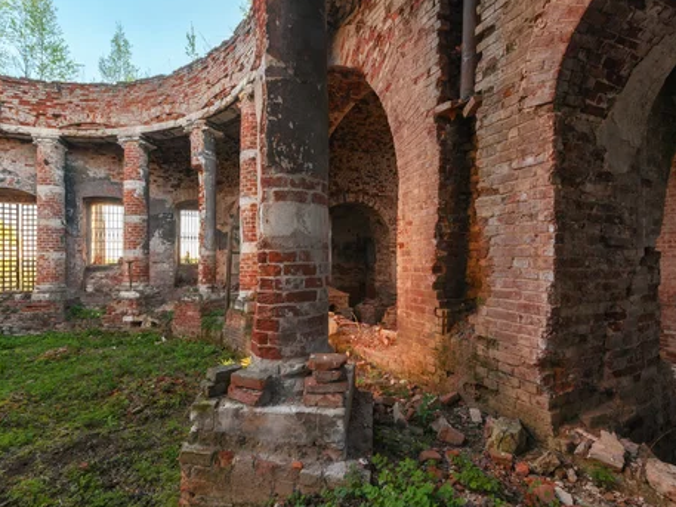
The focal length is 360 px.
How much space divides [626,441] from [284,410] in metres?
2.65

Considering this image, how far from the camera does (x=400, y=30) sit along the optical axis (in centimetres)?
467

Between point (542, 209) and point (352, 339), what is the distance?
362 centimetres

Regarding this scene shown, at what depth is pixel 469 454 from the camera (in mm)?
2895

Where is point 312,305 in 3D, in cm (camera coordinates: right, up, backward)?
(-20, -41, -286)

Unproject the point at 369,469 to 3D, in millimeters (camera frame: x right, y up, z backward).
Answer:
(203, -1418, -2391)

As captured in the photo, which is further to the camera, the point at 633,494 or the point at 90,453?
the point at 90,453

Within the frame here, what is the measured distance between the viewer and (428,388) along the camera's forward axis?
418 centimetres

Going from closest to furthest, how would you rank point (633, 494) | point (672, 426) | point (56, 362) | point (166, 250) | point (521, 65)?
point (633, 494) < point (521, 65) < point (672, 426) < point (56, 362) < point (166, 250)

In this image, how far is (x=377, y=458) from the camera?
251cm

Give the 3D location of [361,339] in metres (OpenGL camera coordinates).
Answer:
(0.37, -1.36, -5.74)

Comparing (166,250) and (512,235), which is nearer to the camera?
(512,235)

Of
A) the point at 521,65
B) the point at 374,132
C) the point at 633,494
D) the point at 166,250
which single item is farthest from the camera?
the point at 166,250

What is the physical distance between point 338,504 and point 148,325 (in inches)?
325

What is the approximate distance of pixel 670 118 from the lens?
357 cm

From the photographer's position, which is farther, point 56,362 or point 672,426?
point 56,362

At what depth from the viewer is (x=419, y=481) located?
2330 mm

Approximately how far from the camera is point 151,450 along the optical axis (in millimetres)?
3545

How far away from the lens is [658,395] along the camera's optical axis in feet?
12.0

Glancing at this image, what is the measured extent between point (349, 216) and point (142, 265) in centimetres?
619

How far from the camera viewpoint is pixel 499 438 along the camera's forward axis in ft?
9.59

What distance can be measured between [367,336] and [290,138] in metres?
3.83

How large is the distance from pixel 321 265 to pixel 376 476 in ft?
4.98
